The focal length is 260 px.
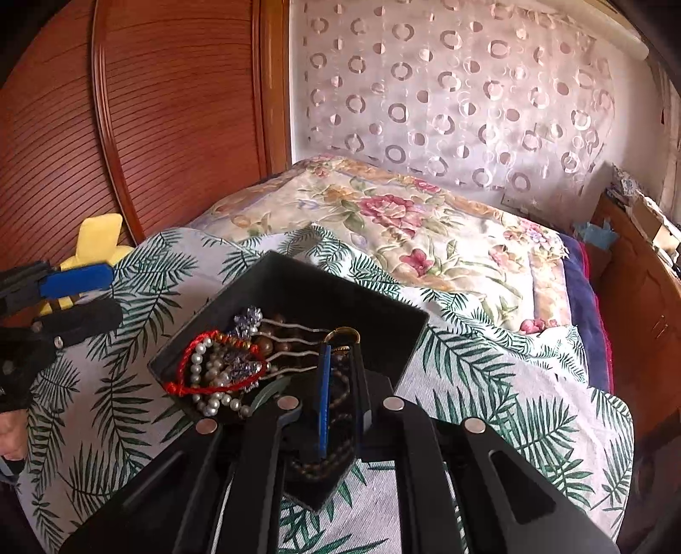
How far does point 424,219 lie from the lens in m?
0.921

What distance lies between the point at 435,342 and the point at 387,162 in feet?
6.229

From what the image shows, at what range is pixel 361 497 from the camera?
122 millimetres

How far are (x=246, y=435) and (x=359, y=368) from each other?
0.053m

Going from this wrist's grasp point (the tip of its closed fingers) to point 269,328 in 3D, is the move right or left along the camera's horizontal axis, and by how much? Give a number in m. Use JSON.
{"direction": "left", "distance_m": 0.052}

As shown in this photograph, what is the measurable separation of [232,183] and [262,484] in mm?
1191

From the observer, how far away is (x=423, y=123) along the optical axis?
148.3 cm

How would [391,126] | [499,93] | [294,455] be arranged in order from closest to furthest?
[294,455], [499,93], [391,126]

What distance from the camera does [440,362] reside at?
19.2cm

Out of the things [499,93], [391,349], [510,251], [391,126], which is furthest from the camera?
[391,126]

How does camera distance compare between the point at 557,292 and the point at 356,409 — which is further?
the point at 557,292

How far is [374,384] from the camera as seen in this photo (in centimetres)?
9.4

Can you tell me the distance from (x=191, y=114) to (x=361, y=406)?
1.048 metres

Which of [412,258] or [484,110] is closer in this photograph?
[412,258]

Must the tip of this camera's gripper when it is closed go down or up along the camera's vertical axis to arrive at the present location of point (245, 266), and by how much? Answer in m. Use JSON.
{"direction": "up", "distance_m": 0.059}

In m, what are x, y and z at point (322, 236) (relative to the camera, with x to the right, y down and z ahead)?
(-0.046, -0.138, 0.697)

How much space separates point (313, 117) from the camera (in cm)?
178.2

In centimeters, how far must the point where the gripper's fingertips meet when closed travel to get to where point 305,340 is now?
6.1

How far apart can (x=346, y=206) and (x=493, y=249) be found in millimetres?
563

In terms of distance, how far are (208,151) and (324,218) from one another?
0.553m

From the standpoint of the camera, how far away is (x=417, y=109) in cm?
143.1

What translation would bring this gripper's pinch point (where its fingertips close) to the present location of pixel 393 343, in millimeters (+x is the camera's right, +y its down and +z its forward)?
(34, 0, 38)

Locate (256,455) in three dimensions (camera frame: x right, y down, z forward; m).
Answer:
(-0.022, 0.044, 0.056)

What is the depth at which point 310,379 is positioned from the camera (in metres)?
0.093

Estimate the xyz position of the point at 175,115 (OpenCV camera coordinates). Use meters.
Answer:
(-0.568, -0.593, 0.621)

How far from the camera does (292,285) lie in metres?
0.196

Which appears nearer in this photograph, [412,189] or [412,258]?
[412,258]
